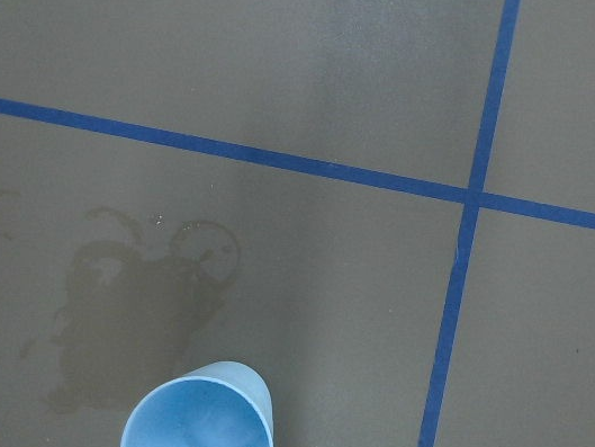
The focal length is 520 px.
**Question:** How far into the scene is the surface at (452, 320), counting from the camera? In meters, please. Digits only.
**Answer:** 0.335

**Question:** Depth of the surface at (115, 152) from the viewer? In meters, please. Digits only.
**Answer:** 0.351

**Question:** depth of the surface at (98, 224)
In meters, please. Digits only.
**Answer:** 0.350

**Question:** Could you estimate how far the surface at (107, 101) is from the camera? In meters, please. Digits only.
**Answer:** 0.352

**Question:** Along the viewing direction, how far away is the surface at (134, 170)? In meters, please. Digits only.
**Answer:** 0.350

**Question:** How far apart, point to point, are the surface at (405, 382) and the surface at (98, 224)? In meters, please. Digits only.
**Answer:** 0.228

